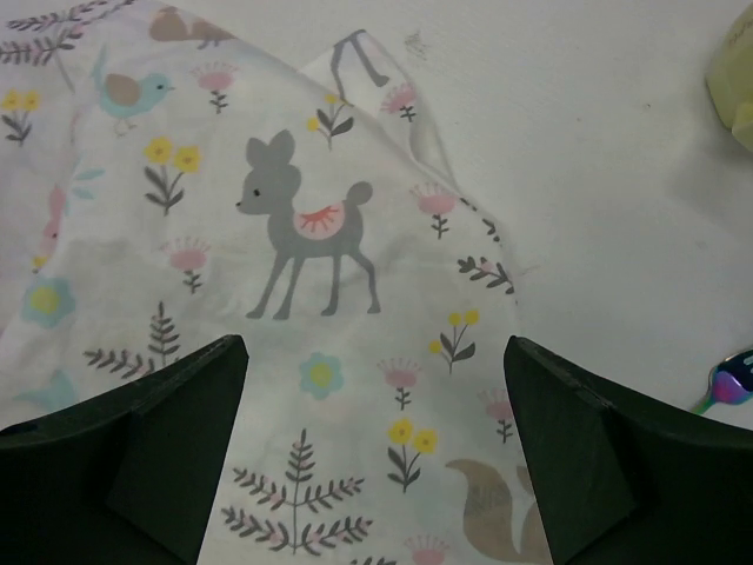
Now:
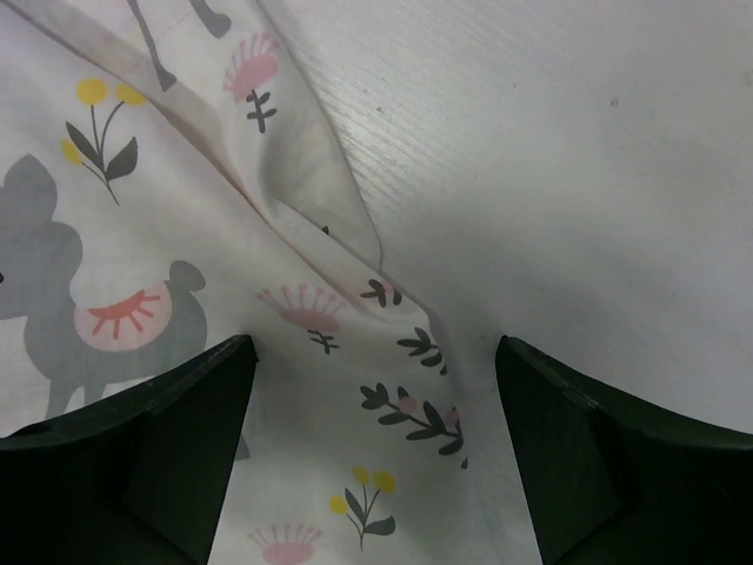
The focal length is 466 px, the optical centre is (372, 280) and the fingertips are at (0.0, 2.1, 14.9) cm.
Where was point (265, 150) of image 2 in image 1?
[411, 130]
